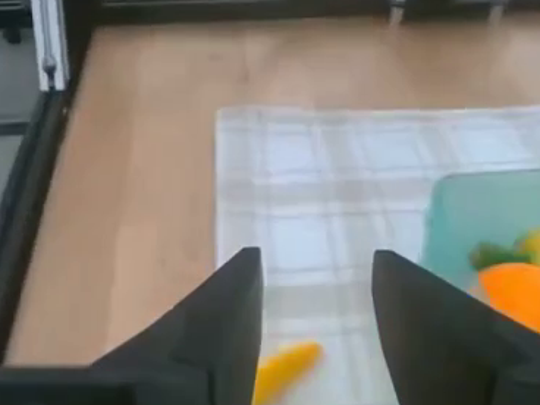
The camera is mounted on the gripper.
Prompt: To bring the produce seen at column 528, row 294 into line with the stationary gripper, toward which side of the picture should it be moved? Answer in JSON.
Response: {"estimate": "left"}

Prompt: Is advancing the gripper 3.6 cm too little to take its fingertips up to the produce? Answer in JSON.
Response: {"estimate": true}

